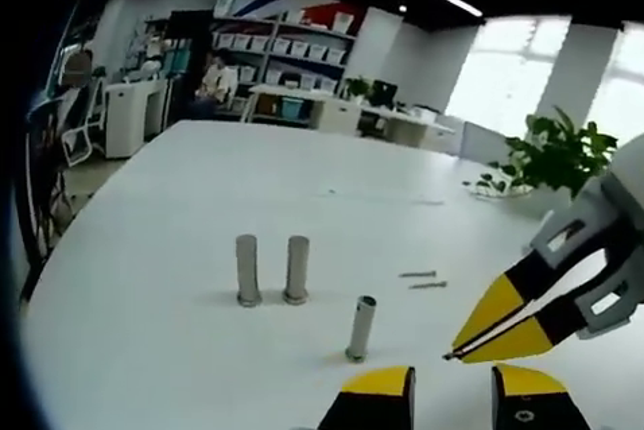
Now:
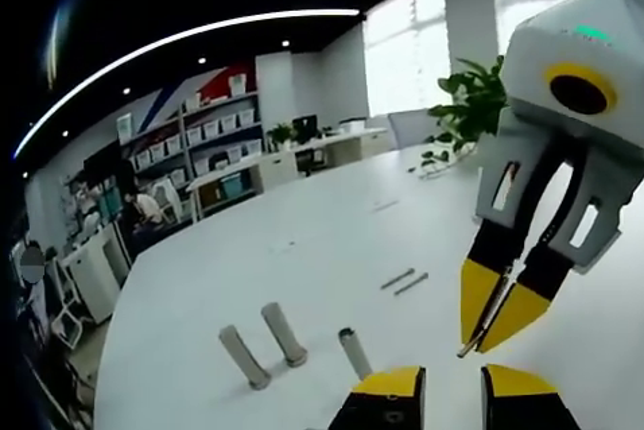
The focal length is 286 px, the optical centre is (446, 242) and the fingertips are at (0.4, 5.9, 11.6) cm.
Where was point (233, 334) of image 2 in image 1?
[251, 246]
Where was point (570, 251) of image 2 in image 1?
[588, 314]
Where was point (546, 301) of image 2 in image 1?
[549, 344]
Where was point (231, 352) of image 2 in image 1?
[238, 259]
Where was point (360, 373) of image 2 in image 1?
[354, 345]
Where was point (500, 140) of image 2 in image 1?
[578, 199]
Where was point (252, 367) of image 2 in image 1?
[251, 283]
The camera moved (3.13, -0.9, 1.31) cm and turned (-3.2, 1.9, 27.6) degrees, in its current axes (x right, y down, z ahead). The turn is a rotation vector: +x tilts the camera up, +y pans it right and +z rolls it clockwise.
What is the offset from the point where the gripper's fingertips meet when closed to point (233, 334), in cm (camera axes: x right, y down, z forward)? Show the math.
In image 1: (251, 246)
Lens distortion: too large to triangulate
Estimated depth ≈ 18.2 cm
Right of the camera ≈ -17.9 cm
Down from the camera ≈ 7.8 cm
Offset = (right, down, depth) − fingertips = (-17.9, 7.8, 18.2) − (0.4, 5.9, 11.6) = (-18.3, 1.9, 6.6) cm
Between the fingers? no
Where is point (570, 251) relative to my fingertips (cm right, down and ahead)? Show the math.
In image 1: (588, 314)
Lens distortion: too large to triangulate
Estimated depth ≈ 12.9 cm
Right of the camera ≈ 6.0 cm
Down from the camera ≈ 0.4 cm
Offset = (right, down, depth) − fingertips = (6.0, 0.4, 12.9) − (0.4, 5.9, 11.6) = (5.6, -5.5, 1.3) cm
Between the fingers? no
